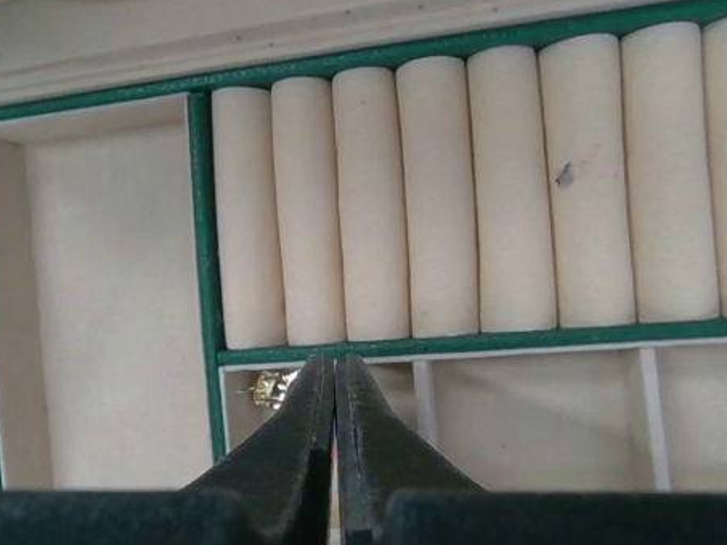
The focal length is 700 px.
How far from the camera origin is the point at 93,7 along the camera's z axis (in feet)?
0.550

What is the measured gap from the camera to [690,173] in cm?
14.6

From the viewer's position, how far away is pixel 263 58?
0.159 m

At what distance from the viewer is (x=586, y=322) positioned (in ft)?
0.493

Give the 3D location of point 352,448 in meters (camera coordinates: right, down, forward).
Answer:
(-0.002, 0.024, 0.093)

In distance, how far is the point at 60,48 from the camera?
0.556 ft

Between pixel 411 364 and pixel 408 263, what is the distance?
0.025m

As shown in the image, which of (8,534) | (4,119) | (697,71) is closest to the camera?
(8,534)

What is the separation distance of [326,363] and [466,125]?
0.062 m

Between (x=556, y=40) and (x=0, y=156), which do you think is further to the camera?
(x=0, y=156)

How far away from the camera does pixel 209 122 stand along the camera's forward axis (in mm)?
166

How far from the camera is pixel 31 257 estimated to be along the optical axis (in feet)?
0.626

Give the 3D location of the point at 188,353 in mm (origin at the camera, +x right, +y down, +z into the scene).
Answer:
(-47, 22, 183)

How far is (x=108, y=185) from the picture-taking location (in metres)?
0.188

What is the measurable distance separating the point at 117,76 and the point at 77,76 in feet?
0.039

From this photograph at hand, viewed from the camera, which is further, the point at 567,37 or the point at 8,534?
the point at 567,37

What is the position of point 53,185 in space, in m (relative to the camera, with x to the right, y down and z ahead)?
(-0.086, -0.024, 0.191)

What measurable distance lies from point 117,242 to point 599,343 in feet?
0.412

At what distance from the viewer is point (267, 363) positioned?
0.162 meters

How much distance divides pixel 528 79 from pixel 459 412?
0.078 metres

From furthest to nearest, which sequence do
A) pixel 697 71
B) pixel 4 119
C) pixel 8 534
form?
pixel 4 119, pixel 697 71, pixel 8 534

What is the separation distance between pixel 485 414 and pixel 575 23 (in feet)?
0.294
